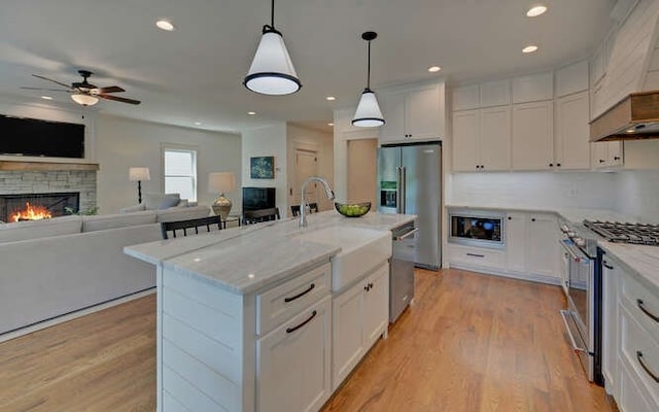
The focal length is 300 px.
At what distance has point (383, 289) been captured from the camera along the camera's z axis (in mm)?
2322

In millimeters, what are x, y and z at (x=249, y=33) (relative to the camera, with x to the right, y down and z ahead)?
(-743, -1606, 2811)

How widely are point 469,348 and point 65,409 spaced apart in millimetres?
2614

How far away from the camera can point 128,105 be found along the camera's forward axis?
5523 millimetres

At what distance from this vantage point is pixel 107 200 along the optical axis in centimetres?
643

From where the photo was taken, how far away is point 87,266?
2842 mm

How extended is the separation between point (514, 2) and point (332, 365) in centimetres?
288

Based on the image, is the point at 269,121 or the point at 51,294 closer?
the point at 51,294

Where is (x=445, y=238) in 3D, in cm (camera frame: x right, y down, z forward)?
(165, 46, 430)

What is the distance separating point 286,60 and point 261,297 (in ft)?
4.20

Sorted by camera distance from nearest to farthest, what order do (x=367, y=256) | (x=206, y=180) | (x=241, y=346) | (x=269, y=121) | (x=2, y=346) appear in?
(x=241, y=346), (x=367, y=256), (x=2, y=346), (x=269, y=121), (x=206, y=180)

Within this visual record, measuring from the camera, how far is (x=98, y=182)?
627 cm

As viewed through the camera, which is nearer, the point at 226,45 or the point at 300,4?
the point at 300,4

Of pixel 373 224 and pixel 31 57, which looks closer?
pixel 373 224

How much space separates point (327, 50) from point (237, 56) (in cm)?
101

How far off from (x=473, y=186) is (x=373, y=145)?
2754 mm

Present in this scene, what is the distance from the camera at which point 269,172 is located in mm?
7164

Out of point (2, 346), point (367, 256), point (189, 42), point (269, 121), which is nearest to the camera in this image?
point (367, 256)

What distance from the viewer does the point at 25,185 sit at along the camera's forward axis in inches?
209

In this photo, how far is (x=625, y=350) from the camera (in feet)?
4.88

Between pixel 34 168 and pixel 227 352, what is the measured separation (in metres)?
6.26

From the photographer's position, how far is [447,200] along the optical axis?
14.3 ft

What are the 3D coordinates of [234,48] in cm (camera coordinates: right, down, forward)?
(-99, -163, 314)
